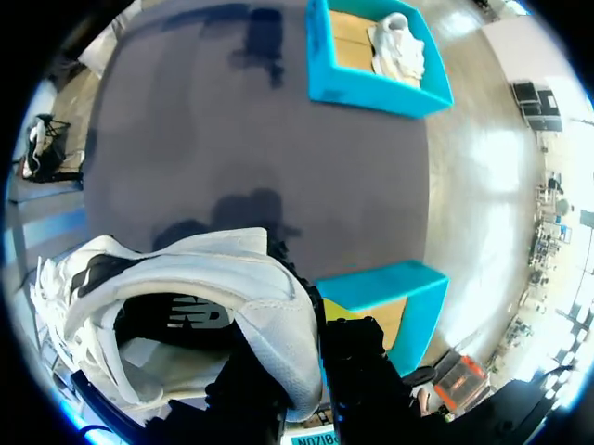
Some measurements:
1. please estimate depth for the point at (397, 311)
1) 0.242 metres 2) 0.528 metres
2
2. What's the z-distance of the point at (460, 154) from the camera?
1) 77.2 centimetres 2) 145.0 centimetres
2
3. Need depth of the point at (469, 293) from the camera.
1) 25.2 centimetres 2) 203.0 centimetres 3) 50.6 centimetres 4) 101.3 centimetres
2
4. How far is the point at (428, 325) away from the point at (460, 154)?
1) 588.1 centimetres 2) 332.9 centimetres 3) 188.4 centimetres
3
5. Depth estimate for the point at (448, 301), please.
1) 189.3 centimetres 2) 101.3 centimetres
1
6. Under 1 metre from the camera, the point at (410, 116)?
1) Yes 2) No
1
